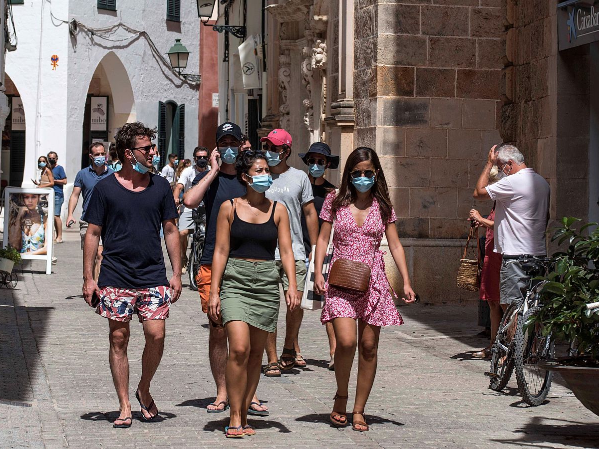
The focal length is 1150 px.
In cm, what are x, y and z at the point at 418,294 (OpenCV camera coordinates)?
(142, 83, 1371)

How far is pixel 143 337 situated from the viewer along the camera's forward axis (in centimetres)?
1068

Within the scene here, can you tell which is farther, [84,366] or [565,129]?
[565,129]

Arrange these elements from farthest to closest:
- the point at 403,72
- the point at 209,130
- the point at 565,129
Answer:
the point at 209,130 → the point at 403,72 → the point at 565,129

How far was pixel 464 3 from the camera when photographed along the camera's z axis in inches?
560

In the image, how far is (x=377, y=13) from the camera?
546 inches

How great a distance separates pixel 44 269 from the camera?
1750cm

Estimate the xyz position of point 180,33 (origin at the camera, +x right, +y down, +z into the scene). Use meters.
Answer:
(-3.79, -6.13, 36.82)

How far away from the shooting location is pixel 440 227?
14.1 metres

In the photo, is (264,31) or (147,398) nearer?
(147,398)

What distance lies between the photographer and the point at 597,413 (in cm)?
644

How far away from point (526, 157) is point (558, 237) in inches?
195

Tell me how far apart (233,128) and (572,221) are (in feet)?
7.68

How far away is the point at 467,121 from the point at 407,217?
1429 mm

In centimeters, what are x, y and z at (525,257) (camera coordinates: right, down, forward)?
(170, 25, 870)

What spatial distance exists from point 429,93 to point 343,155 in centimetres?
143

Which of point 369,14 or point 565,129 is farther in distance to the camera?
point 369,14

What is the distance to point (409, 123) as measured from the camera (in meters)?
13.9

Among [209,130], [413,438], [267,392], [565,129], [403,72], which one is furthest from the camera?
[209,130]

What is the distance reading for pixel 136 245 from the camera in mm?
6747

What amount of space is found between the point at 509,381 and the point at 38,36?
2505 cm

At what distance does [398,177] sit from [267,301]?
7.36 m

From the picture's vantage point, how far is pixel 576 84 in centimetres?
1122
